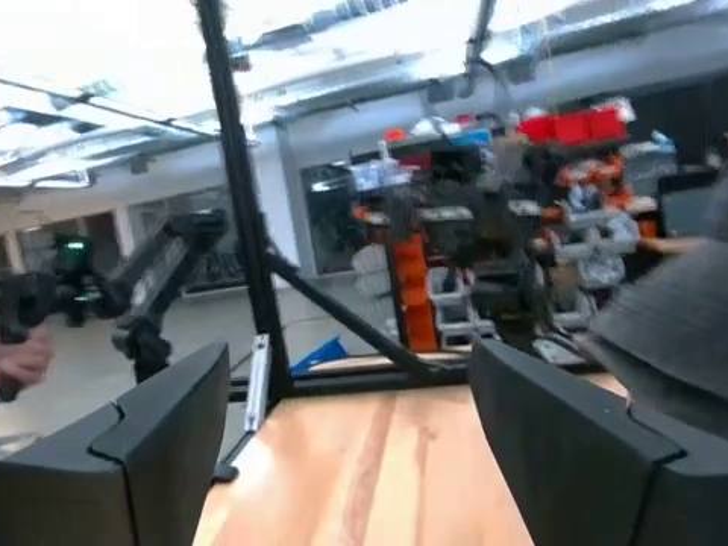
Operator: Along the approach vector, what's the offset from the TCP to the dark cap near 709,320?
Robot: 10.7 centimeters.
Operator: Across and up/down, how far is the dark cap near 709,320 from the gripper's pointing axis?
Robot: 17.9 centimeters to the right, 4.2 centimeters down.
